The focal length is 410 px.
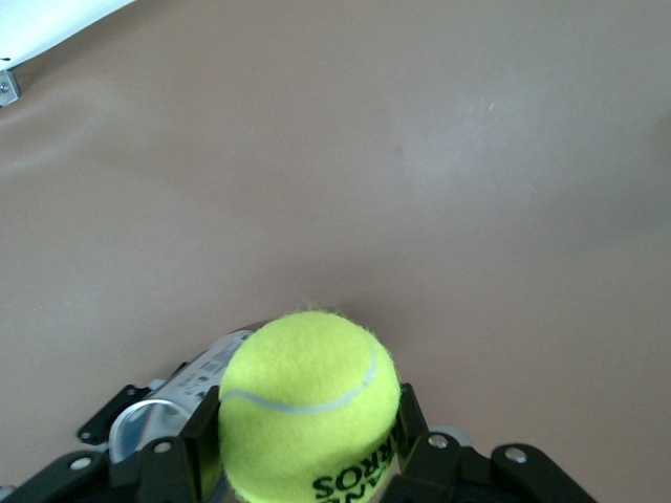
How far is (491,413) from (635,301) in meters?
0.211

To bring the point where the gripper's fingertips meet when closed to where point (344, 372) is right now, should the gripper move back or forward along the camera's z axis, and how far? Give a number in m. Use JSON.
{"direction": "back", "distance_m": 0.039}

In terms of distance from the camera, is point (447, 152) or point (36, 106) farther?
point (36, 106)

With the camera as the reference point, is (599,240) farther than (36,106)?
No

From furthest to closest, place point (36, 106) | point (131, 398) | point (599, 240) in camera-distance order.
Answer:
1. point (36, 106)
2. point (599, 240)
3. point (131, 398)

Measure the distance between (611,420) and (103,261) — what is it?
2.129 ft

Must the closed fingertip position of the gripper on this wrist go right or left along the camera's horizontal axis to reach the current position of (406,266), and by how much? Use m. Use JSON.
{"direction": "right", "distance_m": 0.091}

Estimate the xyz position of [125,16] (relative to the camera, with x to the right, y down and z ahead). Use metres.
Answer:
(-0.251, -0.280, 0.474)

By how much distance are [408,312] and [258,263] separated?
18.9 cm

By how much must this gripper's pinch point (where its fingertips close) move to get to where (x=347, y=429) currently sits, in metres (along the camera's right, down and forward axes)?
(0.014, -0.009, -0.047)

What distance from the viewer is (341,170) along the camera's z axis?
473 mm

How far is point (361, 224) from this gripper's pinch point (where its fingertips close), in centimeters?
32.9

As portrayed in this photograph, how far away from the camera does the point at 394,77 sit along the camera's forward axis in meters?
0.458

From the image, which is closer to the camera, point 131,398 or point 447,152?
point 131,398

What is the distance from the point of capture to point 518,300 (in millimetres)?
472

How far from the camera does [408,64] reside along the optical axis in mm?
456

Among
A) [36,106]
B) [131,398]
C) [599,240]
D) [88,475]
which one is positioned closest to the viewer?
[88,475]

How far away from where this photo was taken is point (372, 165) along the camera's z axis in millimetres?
469

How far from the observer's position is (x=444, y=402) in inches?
19.32

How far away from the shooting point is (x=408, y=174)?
1.534ft

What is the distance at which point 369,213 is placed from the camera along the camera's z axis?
47.5cm

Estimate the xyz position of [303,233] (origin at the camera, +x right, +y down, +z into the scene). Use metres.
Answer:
(-0.041, -0.024, 0.483)

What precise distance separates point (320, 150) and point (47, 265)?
37.7 centimetres

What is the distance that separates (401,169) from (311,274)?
0.529ft

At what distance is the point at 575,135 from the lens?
0.450 m

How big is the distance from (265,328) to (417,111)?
38.4 centimetres

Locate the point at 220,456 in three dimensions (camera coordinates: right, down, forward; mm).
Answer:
(-38, 66, 130)
